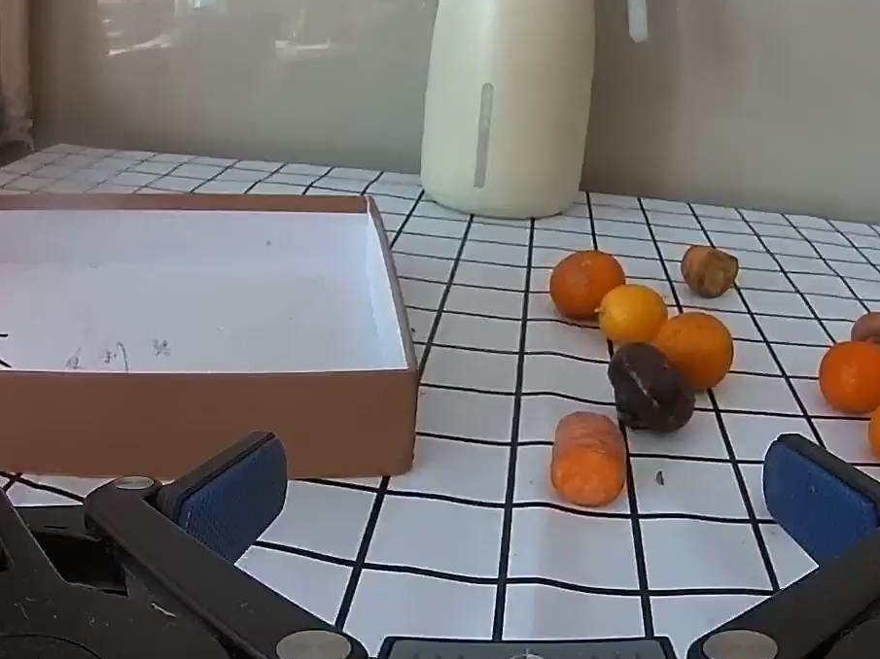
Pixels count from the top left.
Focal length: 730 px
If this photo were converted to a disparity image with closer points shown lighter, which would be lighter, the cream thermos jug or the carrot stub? The carrot stub
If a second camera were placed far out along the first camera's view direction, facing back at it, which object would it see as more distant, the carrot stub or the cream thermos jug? The carrot stub
